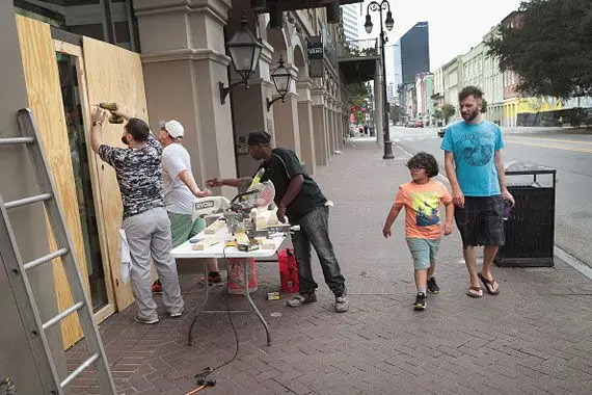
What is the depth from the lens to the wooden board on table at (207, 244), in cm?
447.7
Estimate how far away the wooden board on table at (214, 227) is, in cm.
495.5
